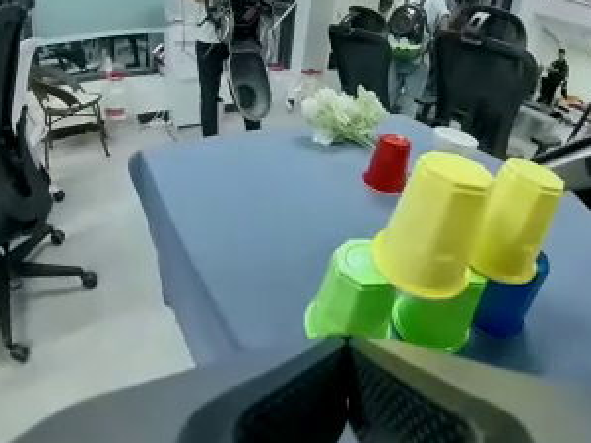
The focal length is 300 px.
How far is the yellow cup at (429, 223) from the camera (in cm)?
18.4
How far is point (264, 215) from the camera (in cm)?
35.5
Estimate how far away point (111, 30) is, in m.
2.100
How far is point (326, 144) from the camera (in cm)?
57.2
